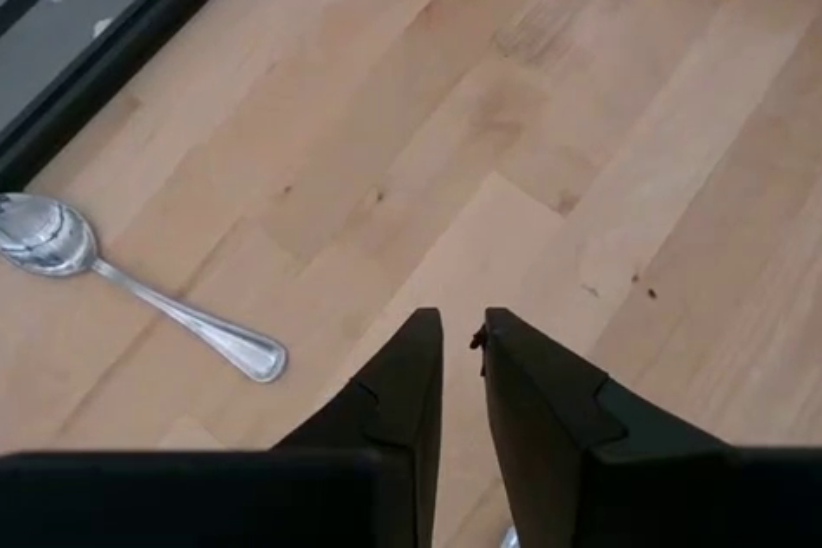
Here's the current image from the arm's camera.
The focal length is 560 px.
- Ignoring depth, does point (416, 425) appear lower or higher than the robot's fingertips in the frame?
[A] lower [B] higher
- [A]
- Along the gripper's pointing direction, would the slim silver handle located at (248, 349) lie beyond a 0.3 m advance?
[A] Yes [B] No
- [B]
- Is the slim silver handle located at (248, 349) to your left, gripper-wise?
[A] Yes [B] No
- [A]
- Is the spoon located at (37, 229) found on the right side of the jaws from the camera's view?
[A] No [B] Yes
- [A]
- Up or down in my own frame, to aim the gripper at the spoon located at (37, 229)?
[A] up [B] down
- [B]
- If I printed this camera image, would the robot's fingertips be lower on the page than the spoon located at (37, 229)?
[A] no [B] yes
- [B]
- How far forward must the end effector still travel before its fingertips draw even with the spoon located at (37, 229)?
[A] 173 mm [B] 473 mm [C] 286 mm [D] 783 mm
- [A]
